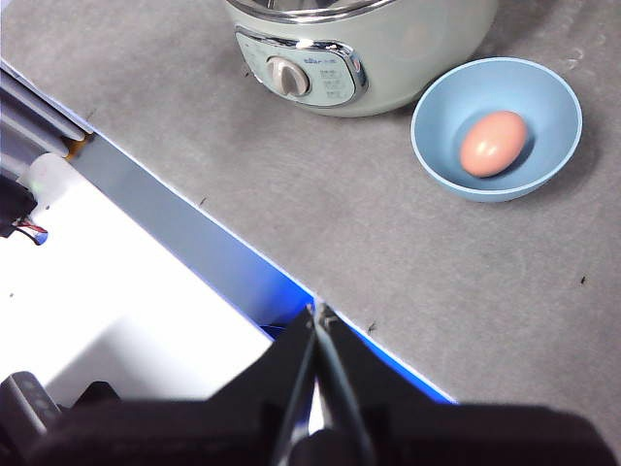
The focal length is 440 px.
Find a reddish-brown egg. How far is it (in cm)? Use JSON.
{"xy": [494, 143], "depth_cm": 34.2}
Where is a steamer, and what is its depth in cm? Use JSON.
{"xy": [388, 49], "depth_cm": 33.1}
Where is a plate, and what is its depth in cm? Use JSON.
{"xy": [437, 108], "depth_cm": 36.5}
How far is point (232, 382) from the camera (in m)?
0.09
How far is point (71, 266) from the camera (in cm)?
46.9
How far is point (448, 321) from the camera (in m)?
0.34
